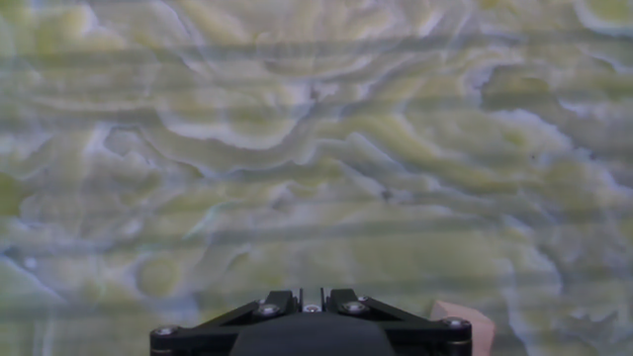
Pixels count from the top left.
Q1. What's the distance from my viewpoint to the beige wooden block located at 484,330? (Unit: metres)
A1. 0.265 m.

